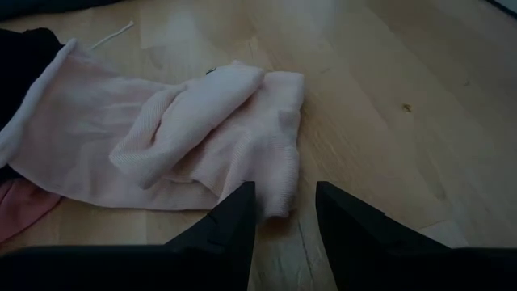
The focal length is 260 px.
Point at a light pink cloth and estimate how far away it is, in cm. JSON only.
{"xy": [194, 128], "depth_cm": 11.4}
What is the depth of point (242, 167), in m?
0.112
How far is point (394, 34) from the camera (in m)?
0.179
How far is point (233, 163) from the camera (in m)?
0.113
